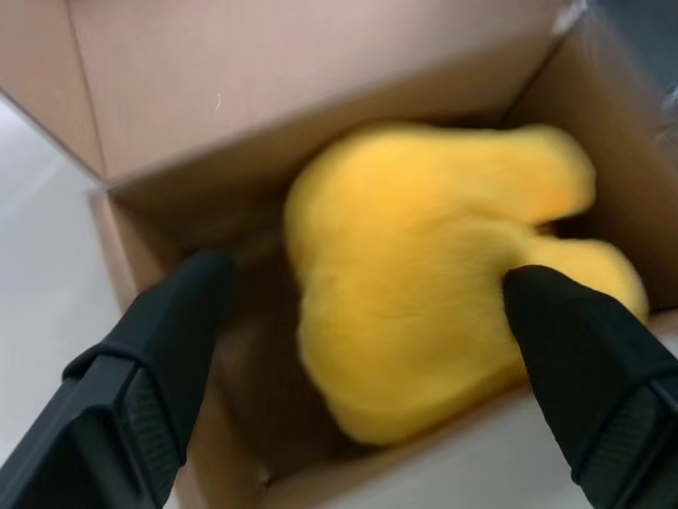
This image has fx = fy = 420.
In this photo, of the spot at pixel (406, 383) and the open box at (318, 65), the more distant one is the open box at (318, 65).
Of the spot at pixel (159, 329) and the spot at pixel (542, 200), the one with the larger depth is the spot at pixel (542, 200).
Along the camera's viewing axis, the spot at pixel (374, 317) is 10.0 cm out.
The spot at pixel (97, 108) has a depth from the camera of 12.5 cm.
The open box at (318, 65) and the spot at pixel (159, 329) sit about 9.0 cm from each other.
